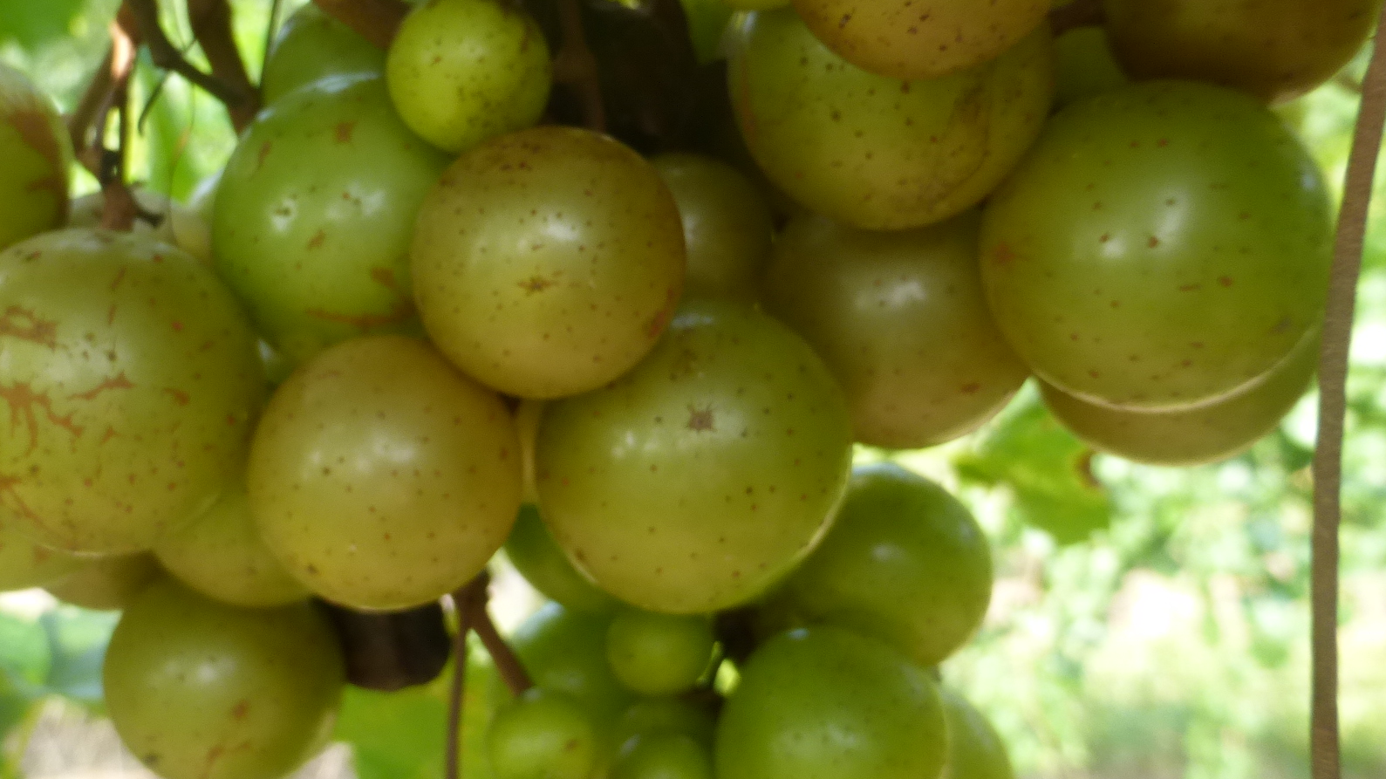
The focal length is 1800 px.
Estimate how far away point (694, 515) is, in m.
0.15
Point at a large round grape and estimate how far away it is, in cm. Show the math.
Location: (1157, 244)
Edge pixels: (992, 311), (1322, 181)
Size in the image = √((1322 - 992)² + (311 - 181)²) = 355 px
Actual size ≈ 2.9 cm
Depth = focal length × actual size / size in the image = 1800 × 2.9 / 355 = 14.7 cm
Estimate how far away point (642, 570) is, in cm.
15.1
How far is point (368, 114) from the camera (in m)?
0.16
